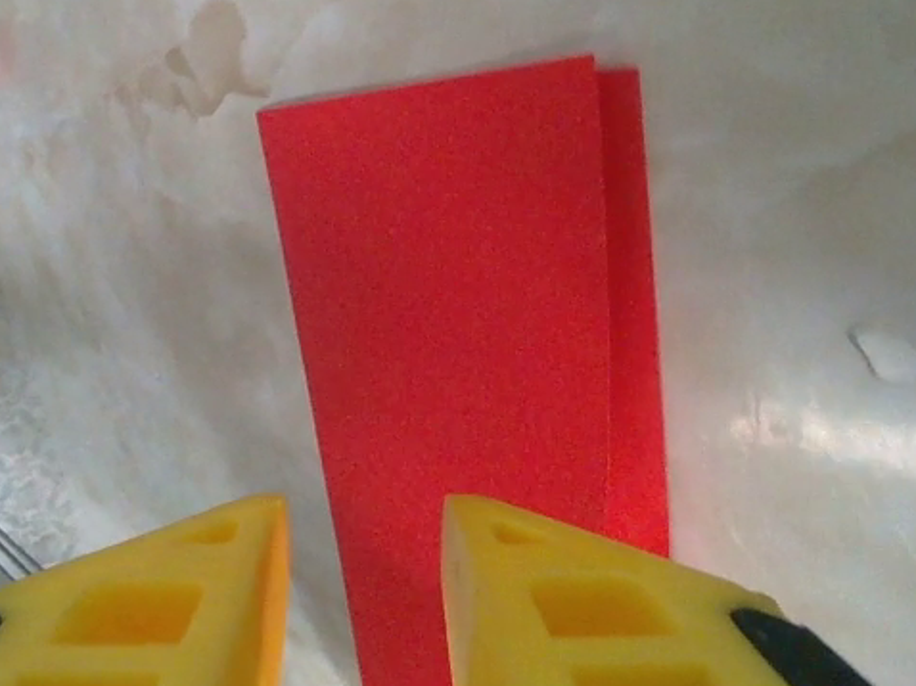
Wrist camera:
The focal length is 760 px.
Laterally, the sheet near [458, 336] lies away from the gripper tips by 2 centimetres right.
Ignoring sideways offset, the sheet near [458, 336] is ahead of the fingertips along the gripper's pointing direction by 7 centimetres.
